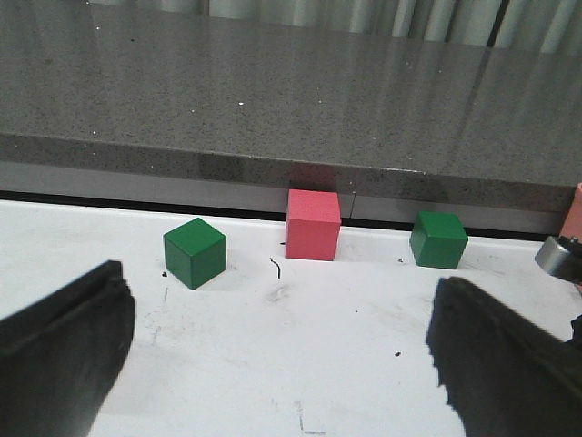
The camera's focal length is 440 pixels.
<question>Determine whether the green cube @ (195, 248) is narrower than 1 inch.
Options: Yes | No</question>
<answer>No</answer>
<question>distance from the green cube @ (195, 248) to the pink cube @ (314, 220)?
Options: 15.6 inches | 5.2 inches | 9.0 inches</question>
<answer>5.2 inches</answer>
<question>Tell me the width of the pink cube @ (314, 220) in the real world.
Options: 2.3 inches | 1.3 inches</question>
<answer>2.3 inches</answer>
